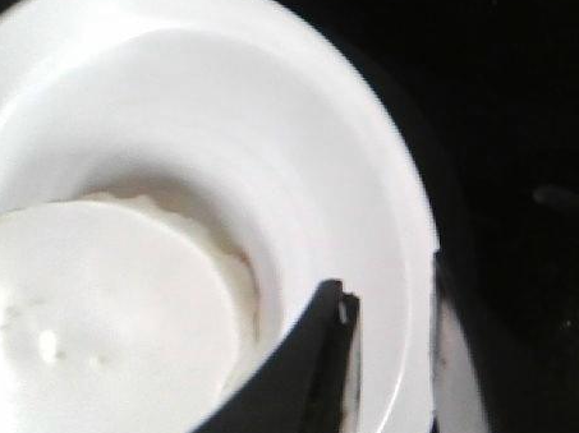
| fingertip-to-white plate at pixel [161, 82] distance | 12.0 cm |
